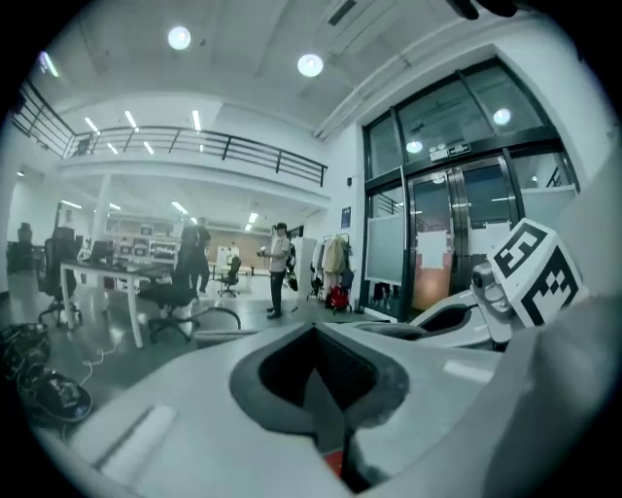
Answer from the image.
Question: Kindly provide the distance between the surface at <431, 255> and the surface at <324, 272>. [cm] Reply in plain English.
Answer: The actual distance between the surface at <431, 255> and the surface at <324, 272> is close to 179 centimeters.

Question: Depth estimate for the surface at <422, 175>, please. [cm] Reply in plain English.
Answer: The surface at <422, 175> lies at roughly 185 centimeters from the camera.

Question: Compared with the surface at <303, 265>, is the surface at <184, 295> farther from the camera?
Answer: No.

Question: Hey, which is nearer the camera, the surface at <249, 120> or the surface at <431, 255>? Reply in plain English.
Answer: Depth-wise, of the surface at <249, 120> and the surface at <431, 255>, the nearer is the surface at <431, 255>.

